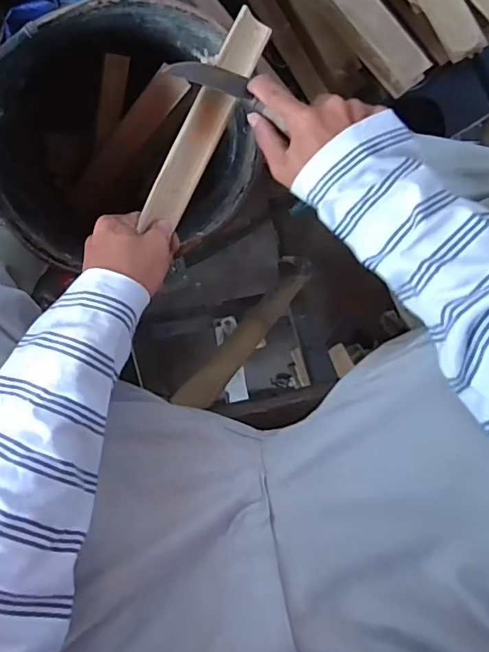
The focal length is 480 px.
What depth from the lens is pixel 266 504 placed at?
40.9cm

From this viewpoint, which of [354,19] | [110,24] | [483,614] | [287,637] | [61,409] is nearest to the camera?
[61,409]

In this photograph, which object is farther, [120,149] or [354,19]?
[120,149]

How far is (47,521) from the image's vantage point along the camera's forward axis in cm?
33.5

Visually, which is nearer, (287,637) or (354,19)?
(287,637)

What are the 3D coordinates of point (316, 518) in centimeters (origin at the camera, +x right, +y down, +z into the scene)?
(4.4, 12.3, 39.8)

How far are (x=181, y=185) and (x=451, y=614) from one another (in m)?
0.360

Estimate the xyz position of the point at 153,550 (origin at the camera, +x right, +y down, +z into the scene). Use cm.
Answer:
(-7.3, 15.5, 40.5)

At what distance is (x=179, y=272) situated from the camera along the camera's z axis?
83.1 centimetres

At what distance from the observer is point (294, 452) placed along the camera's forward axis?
418 mm

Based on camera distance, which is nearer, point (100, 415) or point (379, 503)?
point (100, 415)

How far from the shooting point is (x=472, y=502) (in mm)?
408

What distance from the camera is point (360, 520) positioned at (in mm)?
400

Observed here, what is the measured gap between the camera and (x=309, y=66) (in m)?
0.685

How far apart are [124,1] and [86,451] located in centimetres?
40.8

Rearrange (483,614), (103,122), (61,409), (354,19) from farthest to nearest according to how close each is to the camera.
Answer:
1. (103,122)
2. (354,19)
3. (483,614)
4. (61,409)

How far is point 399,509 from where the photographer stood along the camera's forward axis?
40.4 centimetres

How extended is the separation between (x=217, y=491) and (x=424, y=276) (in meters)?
0.225

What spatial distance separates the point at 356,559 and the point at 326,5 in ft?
1.934

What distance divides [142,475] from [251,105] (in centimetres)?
32.8

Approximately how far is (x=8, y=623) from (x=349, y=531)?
0.741 ft

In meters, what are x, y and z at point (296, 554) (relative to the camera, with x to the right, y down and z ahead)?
(0.029, 0.143, 0.390)

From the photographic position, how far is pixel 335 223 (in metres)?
0.411
